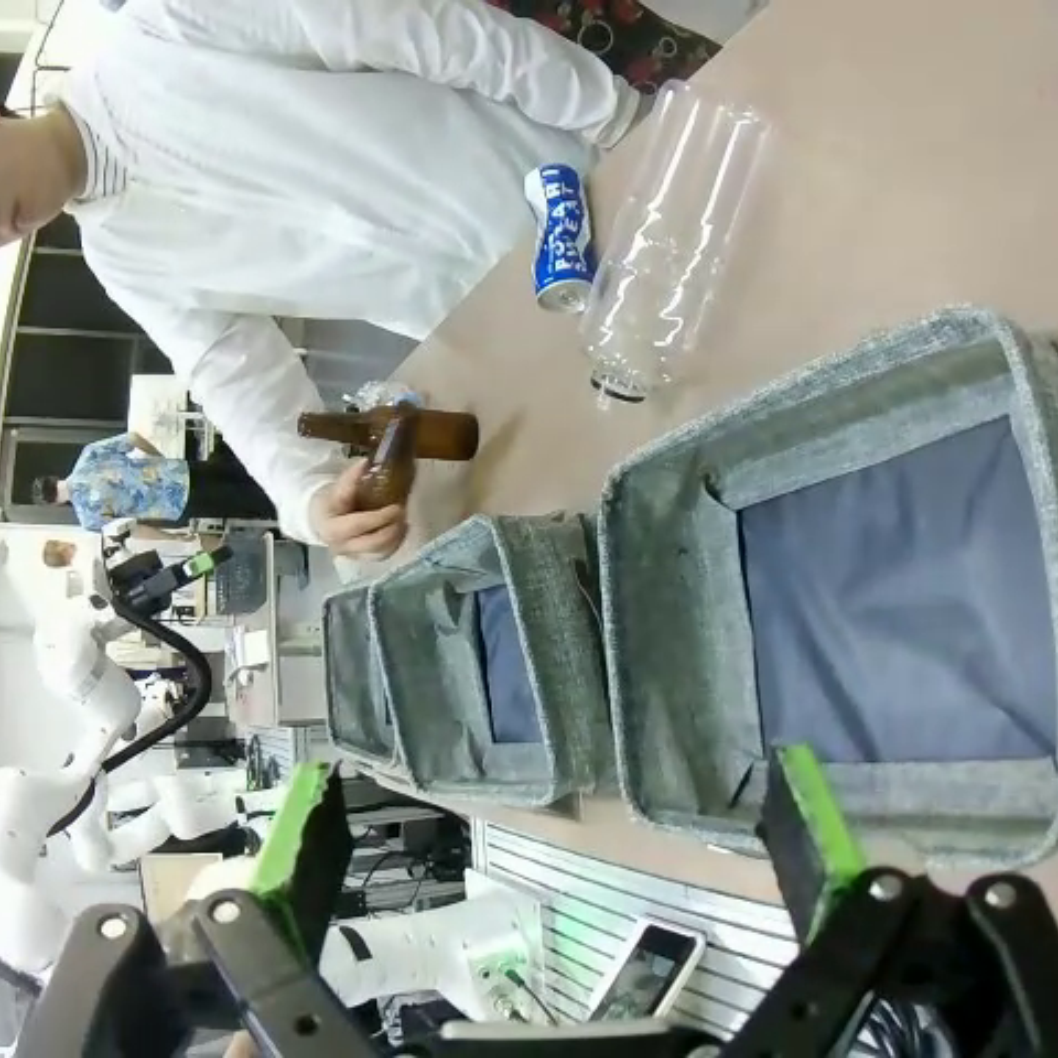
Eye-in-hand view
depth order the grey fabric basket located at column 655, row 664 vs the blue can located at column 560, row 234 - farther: the blue can
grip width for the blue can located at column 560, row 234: 47 millimetres
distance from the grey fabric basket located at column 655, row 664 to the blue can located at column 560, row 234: 372 millimetres
